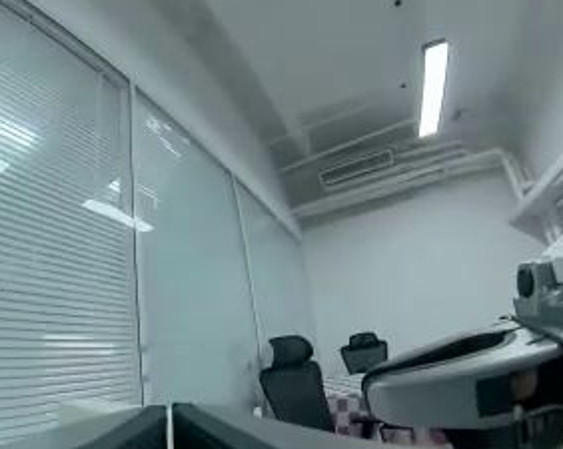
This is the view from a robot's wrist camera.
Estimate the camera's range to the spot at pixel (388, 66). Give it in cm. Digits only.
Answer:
298.8
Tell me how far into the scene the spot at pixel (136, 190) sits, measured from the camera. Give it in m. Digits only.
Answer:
1.091
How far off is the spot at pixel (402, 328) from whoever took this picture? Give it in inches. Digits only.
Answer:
145.3
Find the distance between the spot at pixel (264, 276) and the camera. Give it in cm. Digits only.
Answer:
233.7
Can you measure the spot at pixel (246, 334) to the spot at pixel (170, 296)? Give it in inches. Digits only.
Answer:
29.9
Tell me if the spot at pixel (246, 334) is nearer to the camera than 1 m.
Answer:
No
